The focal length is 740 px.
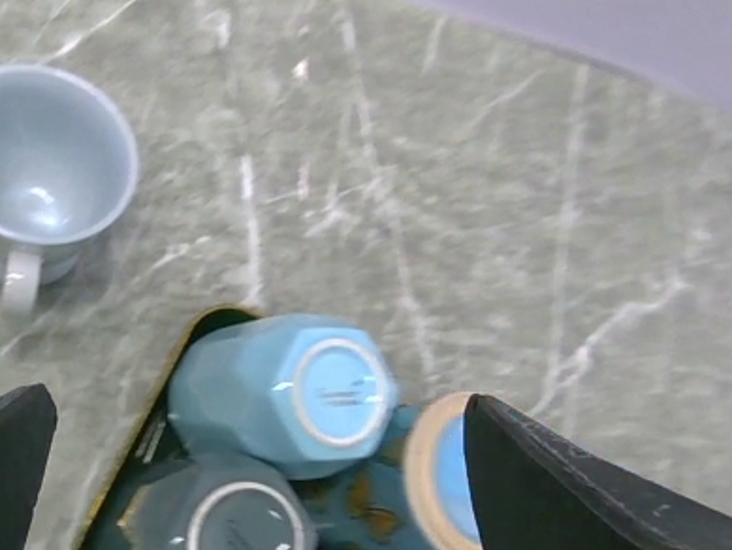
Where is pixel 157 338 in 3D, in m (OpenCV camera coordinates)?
(-0.119, 0.036, 0.407)

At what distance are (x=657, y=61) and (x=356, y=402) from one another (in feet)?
1.715

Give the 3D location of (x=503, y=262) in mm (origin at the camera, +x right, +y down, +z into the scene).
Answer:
(100, -8, 559)

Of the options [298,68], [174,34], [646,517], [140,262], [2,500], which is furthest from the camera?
[298,68]

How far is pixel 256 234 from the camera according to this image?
46.2 cm

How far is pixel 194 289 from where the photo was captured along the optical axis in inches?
16.87

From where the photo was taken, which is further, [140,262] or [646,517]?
[140,262]

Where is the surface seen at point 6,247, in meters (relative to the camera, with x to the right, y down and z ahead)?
(-0.156, -0.012, 0.305)

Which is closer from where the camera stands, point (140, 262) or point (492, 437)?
point (492, 437)

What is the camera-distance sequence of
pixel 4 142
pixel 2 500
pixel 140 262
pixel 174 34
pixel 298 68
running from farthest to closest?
1. pixel 298 68
2. pixel 174 34
3. pixel 140 262
4. pixel 4 142
5. pixel 2 500

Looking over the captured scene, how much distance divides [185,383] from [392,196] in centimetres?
22.2

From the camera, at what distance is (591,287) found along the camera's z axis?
0.597 metres

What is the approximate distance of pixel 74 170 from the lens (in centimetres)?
36.0

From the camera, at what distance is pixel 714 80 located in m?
0.730

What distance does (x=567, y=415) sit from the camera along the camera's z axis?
21.32 inches

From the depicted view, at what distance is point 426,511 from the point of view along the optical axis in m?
0.322

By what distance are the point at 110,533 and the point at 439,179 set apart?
0.340 metres

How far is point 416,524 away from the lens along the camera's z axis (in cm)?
32.3

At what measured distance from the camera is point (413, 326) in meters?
0.499

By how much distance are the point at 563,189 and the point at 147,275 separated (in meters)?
0.355

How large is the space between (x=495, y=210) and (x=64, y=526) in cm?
37.7

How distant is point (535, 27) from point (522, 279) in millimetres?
231
